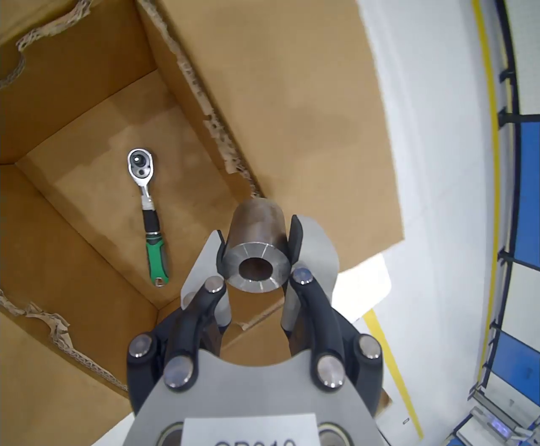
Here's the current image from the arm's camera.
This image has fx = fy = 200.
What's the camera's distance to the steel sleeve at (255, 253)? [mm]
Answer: 103 mm
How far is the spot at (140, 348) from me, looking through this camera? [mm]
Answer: 68 mm
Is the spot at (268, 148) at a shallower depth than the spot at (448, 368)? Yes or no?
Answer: Yes
